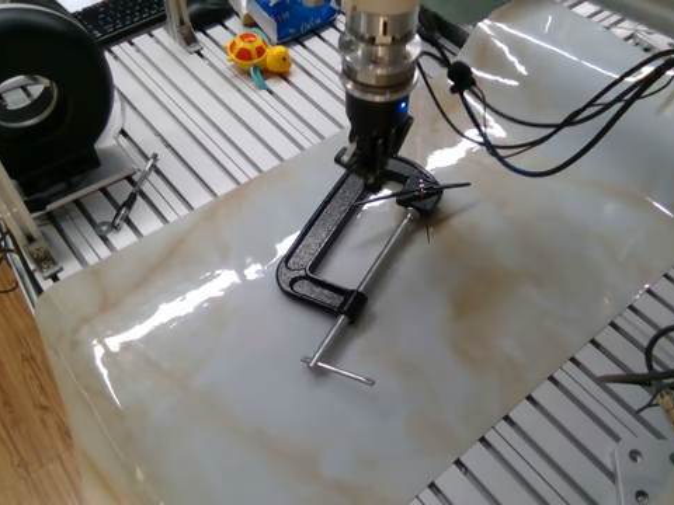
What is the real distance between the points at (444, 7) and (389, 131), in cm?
27.1
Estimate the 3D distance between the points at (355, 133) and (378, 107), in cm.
5.2
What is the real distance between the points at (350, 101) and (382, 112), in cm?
3.9
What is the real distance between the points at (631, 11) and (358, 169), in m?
0.38
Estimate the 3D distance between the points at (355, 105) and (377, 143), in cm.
6.0
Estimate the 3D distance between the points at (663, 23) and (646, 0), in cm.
1.9
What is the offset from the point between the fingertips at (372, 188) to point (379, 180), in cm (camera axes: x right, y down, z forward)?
0.9, -0.9, -1.9
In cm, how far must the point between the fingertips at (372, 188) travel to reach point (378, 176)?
3.4
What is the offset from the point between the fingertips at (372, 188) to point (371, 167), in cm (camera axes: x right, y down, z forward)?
-0.1, -2.1, -5.0
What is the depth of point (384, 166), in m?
0.82
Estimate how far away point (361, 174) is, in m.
0.78
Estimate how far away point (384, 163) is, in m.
0.81
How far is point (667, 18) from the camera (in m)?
0.44
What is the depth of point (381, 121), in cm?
72.5
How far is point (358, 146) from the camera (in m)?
0.75
